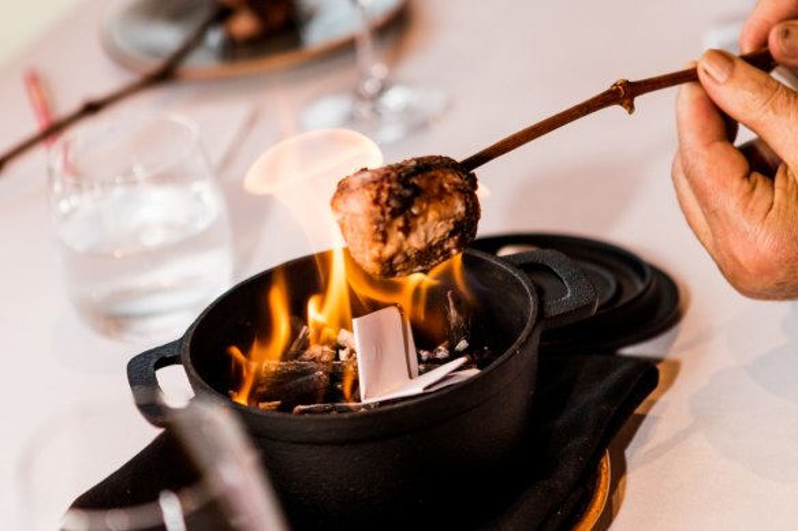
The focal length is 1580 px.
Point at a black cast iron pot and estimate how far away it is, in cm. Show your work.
Pixel: (394, 430)
Endpoints: (152, 422), (595, 307)
Apparent size = sqrt((595 - 152)**2 + (422 - 307)**2) = 458 px
Actual size ~ 17.9 cm
Depth = focal length * actual size / apparent size = 1580 * 17.9 / 458 = 61.8 cm
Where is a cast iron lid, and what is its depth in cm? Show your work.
Pixel: (614, 285)
Endpoints: (477, 239), (674, 324)
Apparent size = sqrt((674 - 477)**2 + (324 - 239)**2) = 215 px
Actual size ~ 10.5 cm
Depth = focal length * actual size / apparent size = 1580 * 10.5 / 215 = 77.2 cm
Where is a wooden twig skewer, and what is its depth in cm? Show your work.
Pixel: (600, 103)
Endpoints: (461, 163), (767, 51)
Apparent size = sqrt((767 - 461)**2 + (163 - 51)**2) = 326 px
Actual size ~ 13.4 cm
Depth = focal length * actual size / apparent size = 1580 * 13.4 / 326 = 64.9 cm
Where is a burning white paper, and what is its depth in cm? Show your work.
Pixel: (394, 358)
Endpoints: (353, 322), (431, 389)
Apparent size = sqrt((431 - 353)**2 + (389 - 322)**2) = 103 px
Actual size ~ 4.3 cm
Depth = focal length * actual size / apparent size = 1580 * 4.3 / 103 = 66.0 cm
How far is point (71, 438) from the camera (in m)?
0.762
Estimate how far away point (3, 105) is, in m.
1.160
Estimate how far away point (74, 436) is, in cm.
76.3
